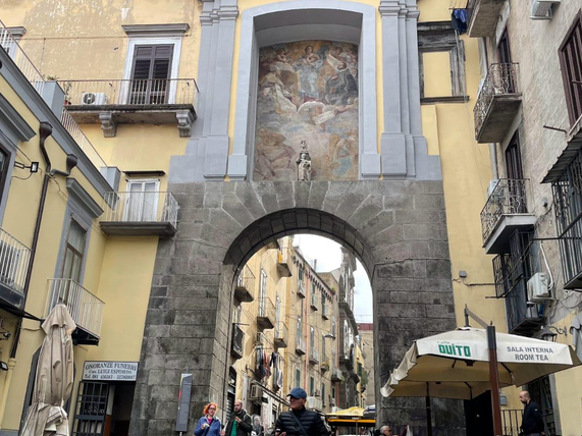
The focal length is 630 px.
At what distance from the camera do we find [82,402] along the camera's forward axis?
624 inches

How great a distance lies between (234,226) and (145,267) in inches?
106

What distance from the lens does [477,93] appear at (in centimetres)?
1808

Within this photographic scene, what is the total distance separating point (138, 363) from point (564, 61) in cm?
1202

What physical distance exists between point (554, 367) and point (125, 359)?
10658 mm

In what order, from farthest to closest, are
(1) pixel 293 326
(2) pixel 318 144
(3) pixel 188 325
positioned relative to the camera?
(1) pixel 293 326
(2) pixel 318 144
(3) pixel 188 325

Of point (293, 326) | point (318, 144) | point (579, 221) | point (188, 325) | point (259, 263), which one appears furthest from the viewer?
point (293, 326)

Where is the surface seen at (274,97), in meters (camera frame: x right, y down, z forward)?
(-0.52, -3.86, 20.23)

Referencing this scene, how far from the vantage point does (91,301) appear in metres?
16.0

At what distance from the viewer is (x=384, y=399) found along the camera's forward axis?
15.5 metres

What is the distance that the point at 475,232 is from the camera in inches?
668

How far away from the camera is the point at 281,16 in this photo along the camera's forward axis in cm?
1999

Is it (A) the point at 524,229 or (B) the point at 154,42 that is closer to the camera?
(A) the point at 524,229

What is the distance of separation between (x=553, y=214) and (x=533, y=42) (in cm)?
398

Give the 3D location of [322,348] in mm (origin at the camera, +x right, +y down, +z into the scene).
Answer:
(2295, 9519, 45663)

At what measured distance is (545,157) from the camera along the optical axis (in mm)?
12984

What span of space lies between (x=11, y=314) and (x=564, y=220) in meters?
10.6

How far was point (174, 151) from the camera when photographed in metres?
18.7

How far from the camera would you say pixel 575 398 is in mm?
11317

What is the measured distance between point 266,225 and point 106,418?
6.70 m

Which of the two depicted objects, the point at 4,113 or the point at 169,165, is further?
the point at 169,165

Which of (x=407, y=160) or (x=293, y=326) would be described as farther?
(x=293, y=326)

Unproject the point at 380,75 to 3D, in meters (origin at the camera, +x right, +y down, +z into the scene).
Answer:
(2.66, -4.21, 18.78)
